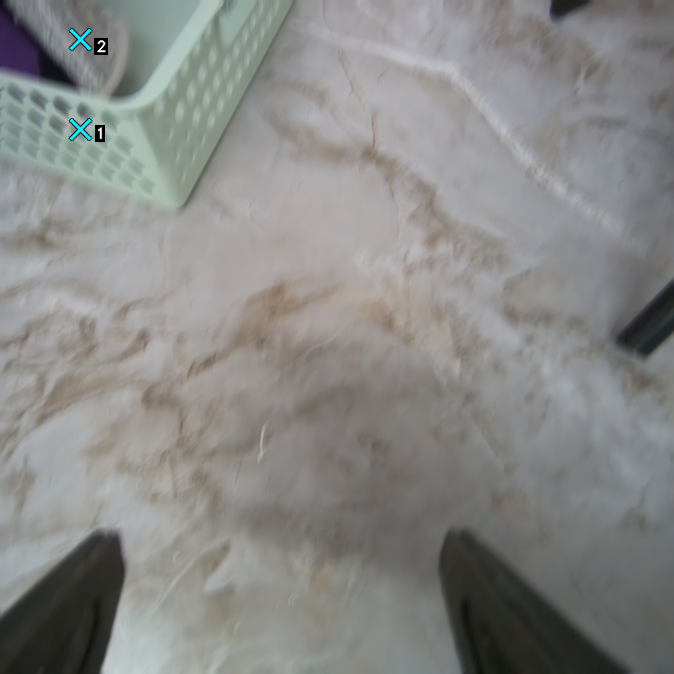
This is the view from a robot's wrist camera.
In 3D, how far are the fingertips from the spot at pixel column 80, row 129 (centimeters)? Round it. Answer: 22
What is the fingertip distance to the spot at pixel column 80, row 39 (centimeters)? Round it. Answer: 29
